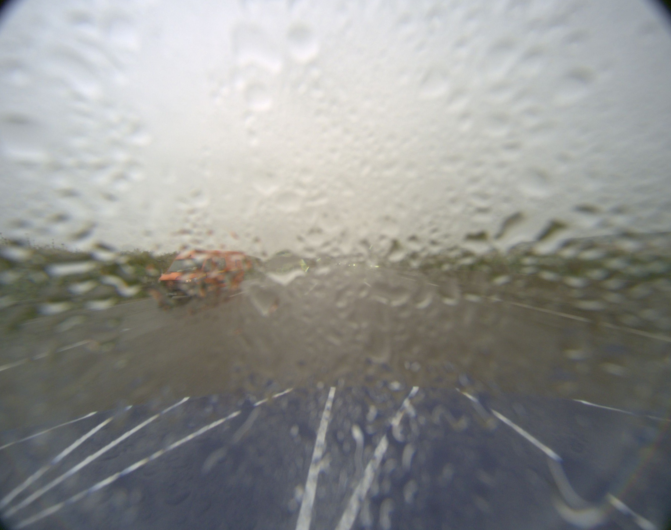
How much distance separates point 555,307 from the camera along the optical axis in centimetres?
750

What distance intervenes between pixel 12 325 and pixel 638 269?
19260mm

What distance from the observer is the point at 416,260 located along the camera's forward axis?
83.4ft

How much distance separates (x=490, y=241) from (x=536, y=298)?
7.76 metres

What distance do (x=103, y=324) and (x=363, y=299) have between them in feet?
29.8

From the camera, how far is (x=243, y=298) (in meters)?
12.2

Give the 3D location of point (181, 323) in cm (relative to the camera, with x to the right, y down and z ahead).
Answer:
(-459, 175, 725)

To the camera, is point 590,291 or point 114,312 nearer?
point 590,291

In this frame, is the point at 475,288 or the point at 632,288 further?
the point at 475,288

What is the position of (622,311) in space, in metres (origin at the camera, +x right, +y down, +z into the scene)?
(6.81, 1.10, 5.86)

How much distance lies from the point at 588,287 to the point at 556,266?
1583 millimetres

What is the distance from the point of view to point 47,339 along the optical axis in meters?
6.18

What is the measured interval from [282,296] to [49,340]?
25.3 ft

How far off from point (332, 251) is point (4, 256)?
65.7 feet

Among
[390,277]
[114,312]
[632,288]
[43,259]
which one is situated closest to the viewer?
[632,288]

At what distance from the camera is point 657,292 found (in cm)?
538

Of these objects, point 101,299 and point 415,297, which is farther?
point 101,299

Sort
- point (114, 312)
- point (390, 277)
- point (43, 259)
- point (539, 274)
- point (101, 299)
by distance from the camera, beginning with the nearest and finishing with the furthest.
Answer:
point (539, 274) < point (114, 312) < point (101, 299) < point (43, 259) < point (390, 277)

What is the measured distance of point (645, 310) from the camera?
5477 millimetres

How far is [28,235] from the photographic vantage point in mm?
14639

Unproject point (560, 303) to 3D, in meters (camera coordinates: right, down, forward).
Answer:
(6.80, 1.16, 7.46)

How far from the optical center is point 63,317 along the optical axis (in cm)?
971

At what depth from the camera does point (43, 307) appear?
9561mm
